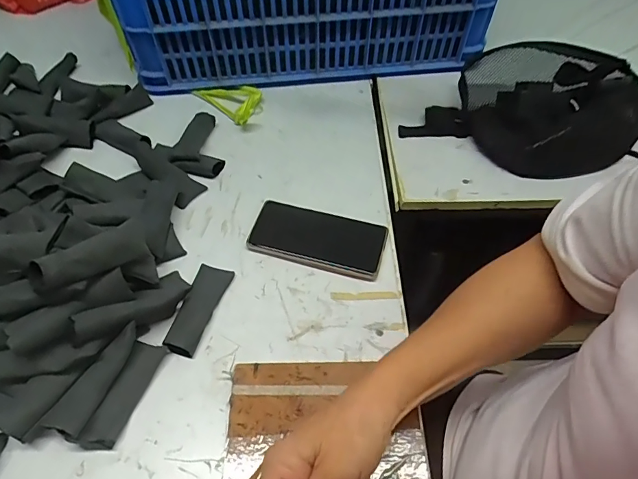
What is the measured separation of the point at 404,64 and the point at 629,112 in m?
0.316

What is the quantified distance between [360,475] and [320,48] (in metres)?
0.604

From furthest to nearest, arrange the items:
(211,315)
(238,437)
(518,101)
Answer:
(518,101), (211,315), (238,437)

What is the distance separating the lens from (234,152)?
61.1 centimetres

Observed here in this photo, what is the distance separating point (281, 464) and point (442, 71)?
0.643 meters

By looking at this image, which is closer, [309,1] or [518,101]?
[518,101]

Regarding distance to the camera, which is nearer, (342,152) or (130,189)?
(130,189)

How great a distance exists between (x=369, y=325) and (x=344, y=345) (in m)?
0.036

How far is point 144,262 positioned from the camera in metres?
0.442

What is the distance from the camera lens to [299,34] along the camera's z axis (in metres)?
0.634

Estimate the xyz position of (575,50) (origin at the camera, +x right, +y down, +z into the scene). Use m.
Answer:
(0.336, -0.248, 0.562)

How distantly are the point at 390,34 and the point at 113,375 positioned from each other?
57.7 cm

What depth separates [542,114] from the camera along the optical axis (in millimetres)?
539

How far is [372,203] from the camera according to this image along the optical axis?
1.844 ft

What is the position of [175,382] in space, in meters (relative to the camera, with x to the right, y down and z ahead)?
(-0.143, 0.143, 0.430)

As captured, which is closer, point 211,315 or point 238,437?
point 238,437

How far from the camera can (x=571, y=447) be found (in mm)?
267

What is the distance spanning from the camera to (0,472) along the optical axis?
379 mm

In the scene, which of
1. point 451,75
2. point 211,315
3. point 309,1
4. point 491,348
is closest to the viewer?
point 491,348

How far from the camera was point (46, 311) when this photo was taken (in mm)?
382

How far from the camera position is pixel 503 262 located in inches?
14.04

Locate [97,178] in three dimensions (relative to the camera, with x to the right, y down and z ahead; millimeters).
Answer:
(-272, -75, 525)

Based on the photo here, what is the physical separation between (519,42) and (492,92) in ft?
0.292
